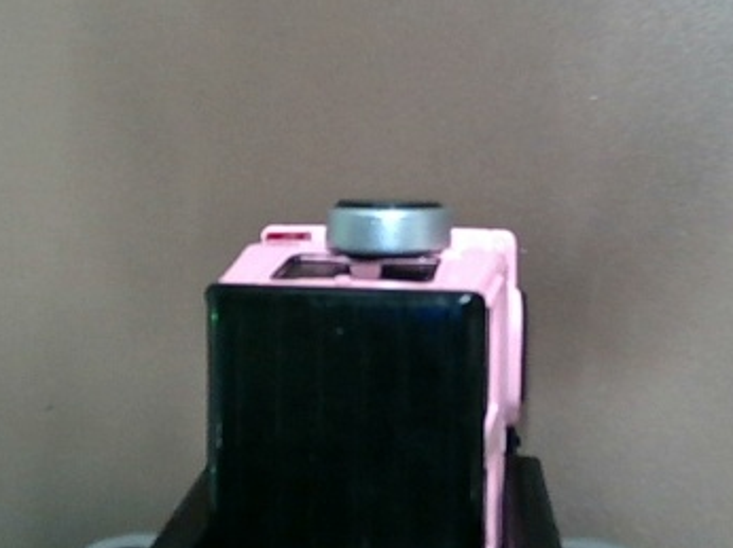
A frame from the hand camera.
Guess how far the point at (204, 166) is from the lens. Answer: 18.7 centimetres.
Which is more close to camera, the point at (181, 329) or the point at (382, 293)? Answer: The point at (382, 293).
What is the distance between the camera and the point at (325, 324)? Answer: 11.8 centimetres.
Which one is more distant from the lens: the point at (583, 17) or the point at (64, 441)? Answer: The point at (64, 441).
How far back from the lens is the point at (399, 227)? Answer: 13.1 centimetres.
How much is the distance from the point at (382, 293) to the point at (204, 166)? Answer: 8.4 centimetres.
